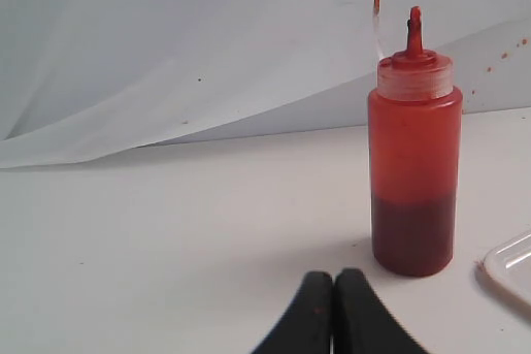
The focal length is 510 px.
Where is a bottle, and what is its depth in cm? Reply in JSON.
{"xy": [416, 103], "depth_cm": 34.2}
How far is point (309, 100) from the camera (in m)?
0.652
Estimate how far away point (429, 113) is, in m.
0.341
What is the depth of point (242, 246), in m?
0.459
